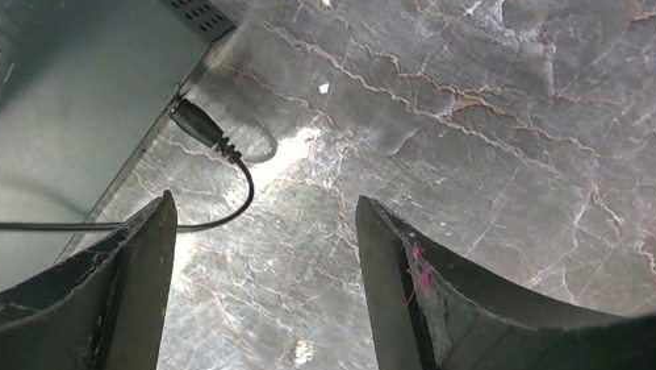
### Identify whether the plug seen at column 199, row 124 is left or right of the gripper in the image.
left

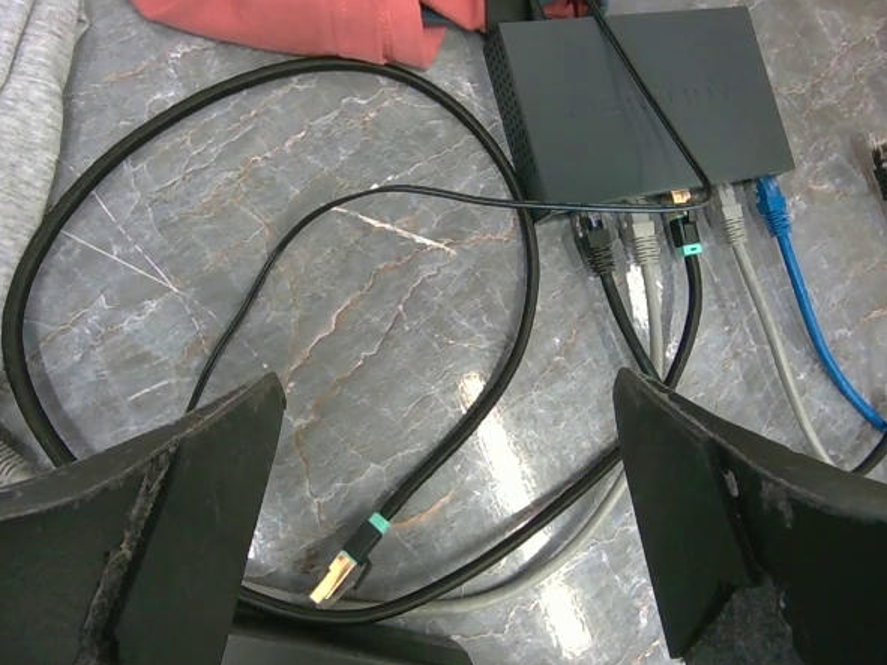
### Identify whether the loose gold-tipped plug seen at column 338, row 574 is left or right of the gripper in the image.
left

